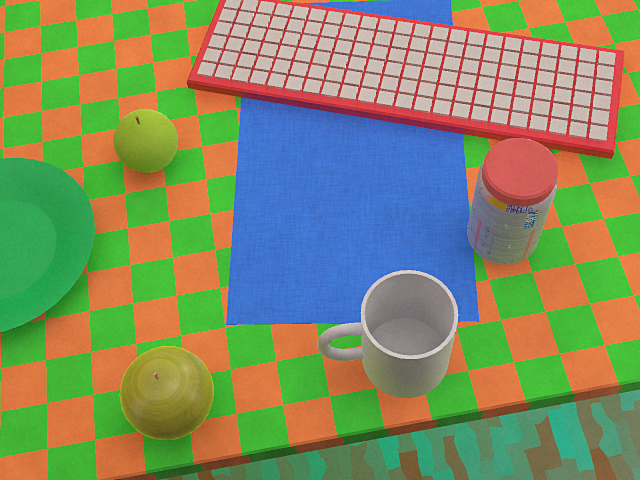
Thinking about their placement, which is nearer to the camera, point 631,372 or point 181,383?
point 181,383

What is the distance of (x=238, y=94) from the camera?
2.891 ft

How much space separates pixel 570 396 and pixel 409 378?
150mm

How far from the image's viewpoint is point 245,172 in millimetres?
840

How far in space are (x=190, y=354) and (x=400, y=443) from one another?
0.755 metres

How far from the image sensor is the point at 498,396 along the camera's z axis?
0.718m

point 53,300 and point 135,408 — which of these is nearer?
point 135,408

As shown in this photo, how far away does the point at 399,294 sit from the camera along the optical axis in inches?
27.89

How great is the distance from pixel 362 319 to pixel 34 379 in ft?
0.995

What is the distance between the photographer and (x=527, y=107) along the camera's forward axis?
84.0 cm

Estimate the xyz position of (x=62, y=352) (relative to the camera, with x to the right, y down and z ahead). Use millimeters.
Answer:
(-229, 100, 758)

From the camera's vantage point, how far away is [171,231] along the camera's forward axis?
2.666 feet

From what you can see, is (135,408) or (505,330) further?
(505,330)

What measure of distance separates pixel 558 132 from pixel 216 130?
1.113ft

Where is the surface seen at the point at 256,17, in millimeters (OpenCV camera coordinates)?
(-68, -240, 917)

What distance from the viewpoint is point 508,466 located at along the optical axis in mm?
1345

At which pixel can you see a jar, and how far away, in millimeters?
(512, 200), 680 millimeters

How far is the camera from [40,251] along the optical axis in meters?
0.805
